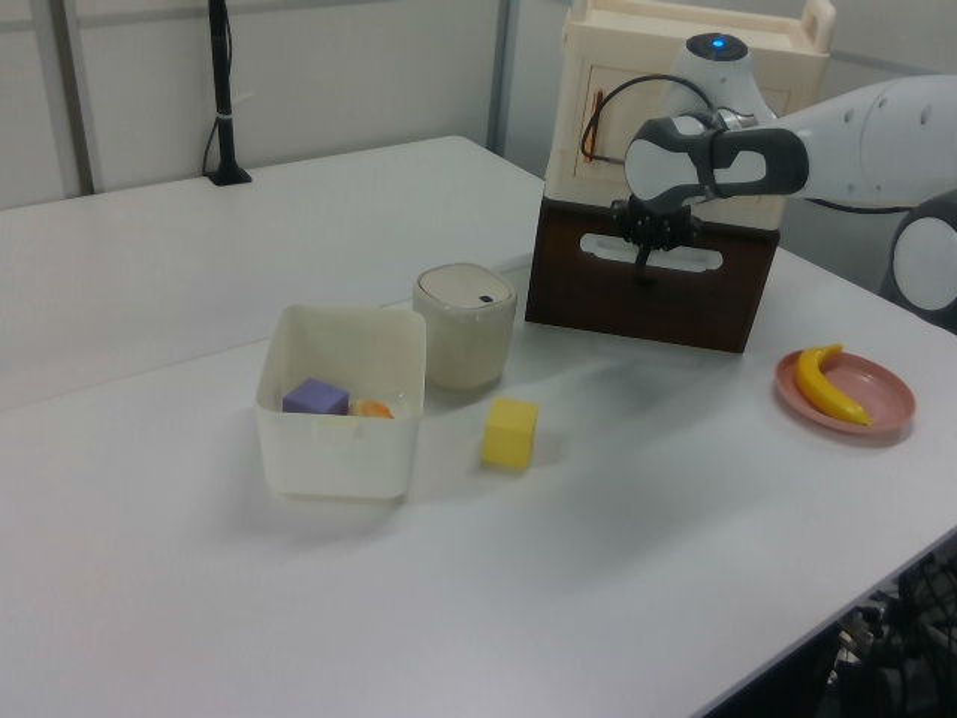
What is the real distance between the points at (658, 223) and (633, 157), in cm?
25.1
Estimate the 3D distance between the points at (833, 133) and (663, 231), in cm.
43.7
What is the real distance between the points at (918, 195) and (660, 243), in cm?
52.6
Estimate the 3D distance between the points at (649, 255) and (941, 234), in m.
0.647
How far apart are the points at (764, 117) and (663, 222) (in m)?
0.244
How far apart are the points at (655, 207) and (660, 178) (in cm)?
4.7
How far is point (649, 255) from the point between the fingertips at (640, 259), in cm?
2.3
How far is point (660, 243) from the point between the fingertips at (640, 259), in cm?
5.1
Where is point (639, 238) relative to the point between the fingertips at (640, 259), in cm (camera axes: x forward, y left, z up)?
-4.8, 1.1, 2.3
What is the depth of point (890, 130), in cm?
73.7
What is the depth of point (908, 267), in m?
0.665
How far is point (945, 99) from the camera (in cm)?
70.3
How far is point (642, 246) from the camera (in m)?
1.260
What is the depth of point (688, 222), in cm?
121.5
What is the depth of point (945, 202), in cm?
64.8
